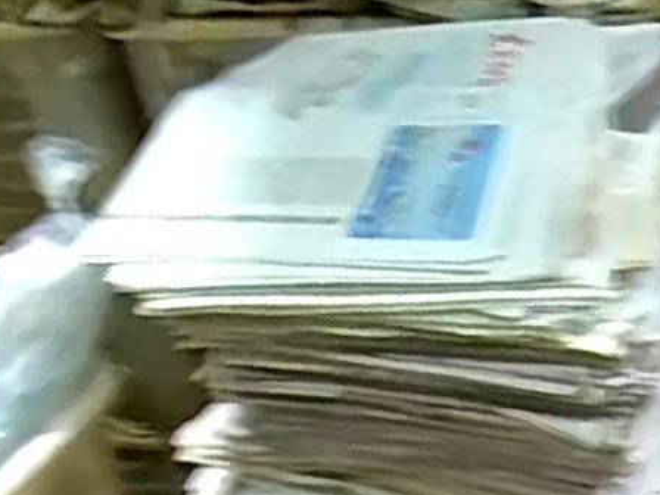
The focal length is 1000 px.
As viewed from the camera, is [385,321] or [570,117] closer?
[385,321]

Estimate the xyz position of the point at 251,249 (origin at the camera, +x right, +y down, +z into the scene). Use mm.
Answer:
(-48, 2, 624)

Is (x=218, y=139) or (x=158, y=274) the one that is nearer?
(x=158, y=274)

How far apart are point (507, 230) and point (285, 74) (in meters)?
0.308

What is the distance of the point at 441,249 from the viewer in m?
0.586

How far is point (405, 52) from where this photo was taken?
836 millimetres

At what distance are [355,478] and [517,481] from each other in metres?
0.120

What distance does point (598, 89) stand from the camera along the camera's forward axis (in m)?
0.724

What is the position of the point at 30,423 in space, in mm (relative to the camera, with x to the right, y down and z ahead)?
(-290, 173, 1003)

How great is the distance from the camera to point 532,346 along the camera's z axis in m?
0.550

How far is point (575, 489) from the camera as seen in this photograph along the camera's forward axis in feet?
2.071

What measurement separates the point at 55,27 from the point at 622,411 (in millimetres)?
928

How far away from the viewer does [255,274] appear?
609 mm

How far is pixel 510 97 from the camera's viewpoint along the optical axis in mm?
705

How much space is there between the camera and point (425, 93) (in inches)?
28.93

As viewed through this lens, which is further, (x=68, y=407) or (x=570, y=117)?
(x=68, y=407)

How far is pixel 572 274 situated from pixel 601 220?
0.144ft

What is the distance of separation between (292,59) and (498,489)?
1.321 ft

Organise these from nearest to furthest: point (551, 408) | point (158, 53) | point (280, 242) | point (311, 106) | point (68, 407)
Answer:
point (551, 408), point (280, 242), point (311, 106), point (68, 407), point (158, 53)

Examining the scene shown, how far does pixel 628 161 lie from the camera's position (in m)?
0.635

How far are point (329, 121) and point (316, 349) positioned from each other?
199 millimetres

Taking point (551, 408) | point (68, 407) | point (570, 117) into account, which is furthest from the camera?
point (68, 407)

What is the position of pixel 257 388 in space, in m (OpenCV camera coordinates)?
(-0.046, 0.092, 0.654)
